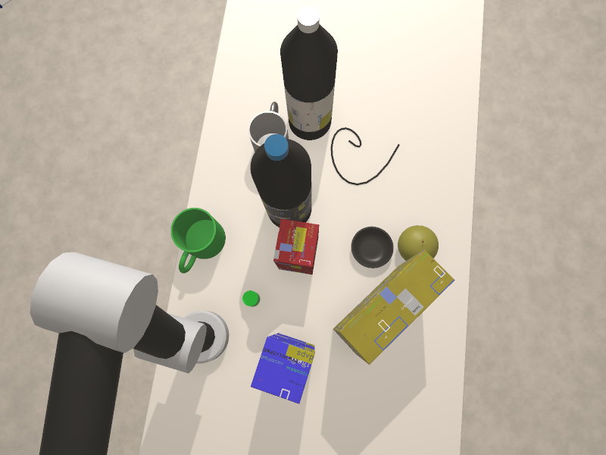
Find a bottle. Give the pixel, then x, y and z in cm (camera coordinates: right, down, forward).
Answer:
(309, 75), at (1.0, -22.8, 64.8)

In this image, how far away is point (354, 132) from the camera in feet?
2.873

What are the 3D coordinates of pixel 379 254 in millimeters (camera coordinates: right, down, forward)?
(145, 51, 822)

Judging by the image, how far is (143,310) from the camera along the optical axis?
0.386 m

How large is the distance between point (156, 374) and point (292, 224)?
376 millimetres

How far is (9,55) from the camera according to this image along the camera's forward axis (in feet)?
6.039

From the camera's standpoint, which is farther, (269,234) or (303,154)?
(269,234)

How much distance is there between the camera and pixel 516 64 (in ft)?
5.833

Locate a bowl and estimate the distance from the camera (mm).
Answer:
(372,247), 825 mm

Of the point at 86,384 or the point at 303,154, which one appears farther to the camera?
the point at 303,154

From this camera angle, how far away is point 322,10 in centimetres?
94.1

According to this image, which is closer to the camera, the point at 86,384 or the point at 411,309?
the point at 86,384

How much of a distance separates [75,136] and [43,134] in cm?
13.3

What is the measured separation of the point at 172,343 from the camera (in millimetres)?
533

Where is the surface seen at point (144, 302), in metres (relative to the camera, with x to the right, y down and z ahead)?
(-0.140, 0.067, 0.383)

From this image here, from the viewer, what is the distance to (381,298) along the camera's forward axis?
24.16 inches

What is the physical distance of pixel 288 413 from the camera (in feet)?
2.526

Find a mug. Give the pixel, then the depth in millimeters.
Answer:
(196,236), 838 millimeters

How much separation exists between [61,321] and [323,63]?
1.597 ft

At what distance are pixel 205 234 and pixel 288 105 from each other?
0.290 metres
